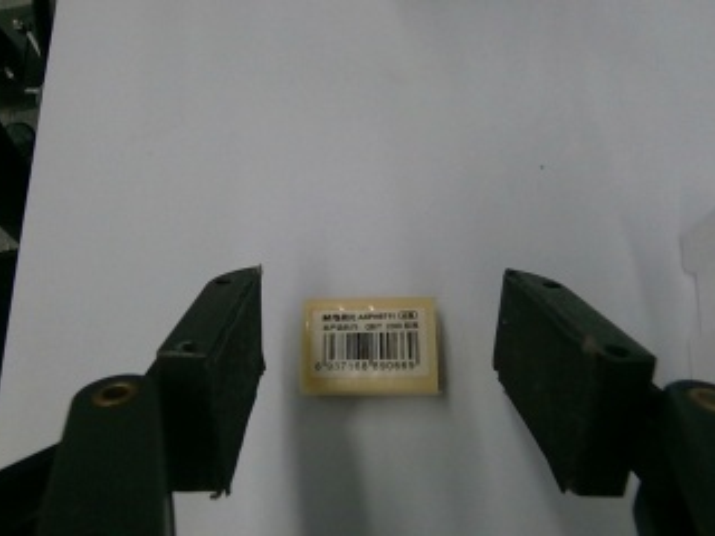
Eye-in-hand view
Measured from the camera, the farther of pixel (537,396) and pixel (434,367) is pixel (434,367).
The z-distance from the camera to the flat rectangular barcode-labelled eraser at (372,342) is 116 mm.
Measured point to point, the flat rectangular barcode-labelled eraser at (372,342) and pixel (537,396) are 42 mm apart.
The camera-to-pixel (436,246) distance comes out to 137 mm.
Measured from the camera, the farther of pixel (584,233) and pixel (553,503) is pixel (584,233).
